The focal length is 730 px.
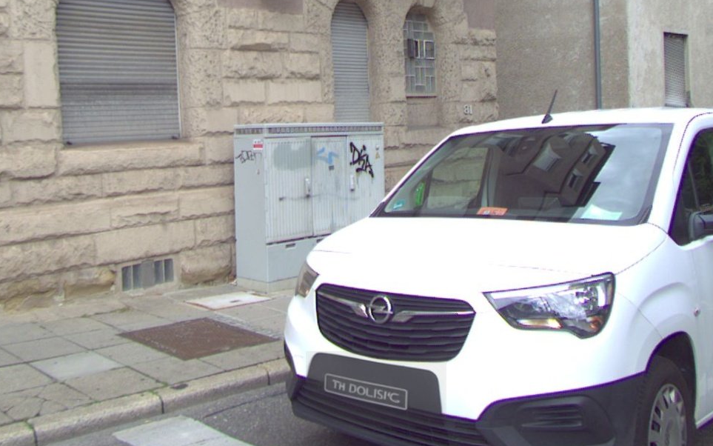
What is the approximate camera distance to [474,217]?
386cm

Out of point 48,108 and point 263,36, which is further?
point 263,36

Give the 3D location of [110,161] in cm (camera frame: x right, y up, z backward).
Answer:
(-240, 56, -691)

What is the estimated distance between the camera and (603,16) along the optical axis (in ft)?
51.9

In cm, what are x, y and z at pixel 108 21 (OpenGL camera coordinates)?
(-252, 196, -707)

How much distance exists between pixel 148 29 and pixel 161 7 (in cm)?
29

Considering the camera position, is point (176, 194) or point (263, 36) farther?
point (263, 36)

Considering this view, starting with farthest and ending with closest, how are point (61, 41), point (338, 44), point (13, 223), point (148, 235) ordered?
point (338, 44) → point (148, 235) → point (61, 41) → point (13, 223)

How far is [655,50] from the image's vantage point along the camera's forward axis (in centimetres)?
1654

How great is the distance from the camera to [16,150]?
6.16m

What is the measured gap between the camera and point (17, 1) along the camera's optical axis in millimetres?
6075

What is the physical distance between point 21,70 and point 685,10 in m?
15.9

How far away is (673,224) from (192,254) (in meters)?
5.10

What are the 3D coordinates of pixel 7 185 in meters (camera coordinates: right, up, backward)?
(-3.07, 0.29, -6.12)

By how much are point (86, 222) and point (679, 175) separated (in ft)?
16.3

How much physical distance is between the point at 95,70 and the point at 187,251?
6.68ft

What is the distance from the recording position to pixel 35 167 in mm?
6292

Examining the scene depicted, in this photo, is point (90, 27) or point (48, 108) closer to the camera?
point (48, 108)

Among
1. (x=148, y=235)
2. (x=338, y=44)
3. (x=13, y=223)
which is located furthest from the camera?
(x=338, y=44)

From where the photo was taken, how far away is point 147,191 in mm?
7235

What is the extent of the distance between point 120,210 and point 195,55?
1864 millimetres

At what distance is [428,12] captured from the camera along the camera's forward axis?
36.1 feet

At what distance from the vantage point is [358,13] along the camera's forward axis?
32.7 ft
